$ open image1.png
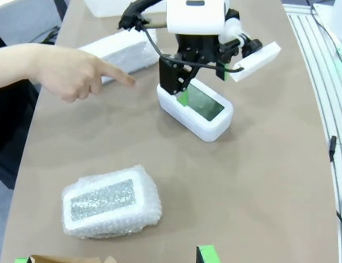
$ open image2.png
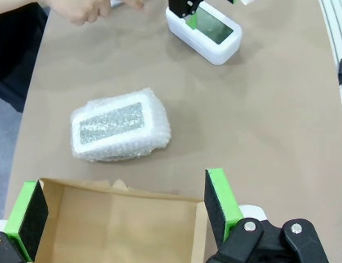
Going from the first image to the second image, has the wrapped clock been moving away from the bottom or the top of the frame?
The bottom
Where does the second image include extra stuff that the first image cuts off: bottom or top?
Bottom
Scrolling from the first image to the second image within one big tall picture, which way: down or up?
Down
